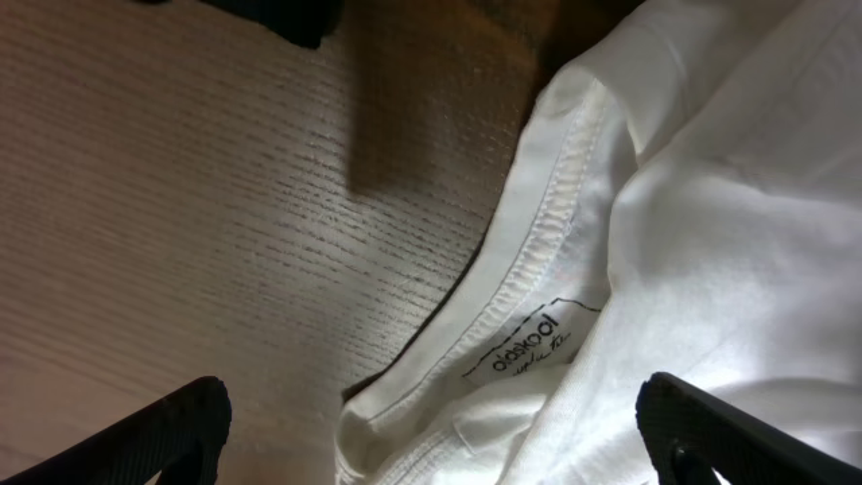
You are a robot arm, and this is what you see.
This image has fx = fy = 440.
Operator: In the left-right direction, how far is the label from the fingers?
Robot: right 3.8 cm
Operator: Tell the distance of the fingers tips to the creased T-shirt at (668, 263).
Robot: 6.9 cm
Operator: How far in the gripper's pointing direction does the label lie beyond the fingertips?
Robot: 5.2 cm
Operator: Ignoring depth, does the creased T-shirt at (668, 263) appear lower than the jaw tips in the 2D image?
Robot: no
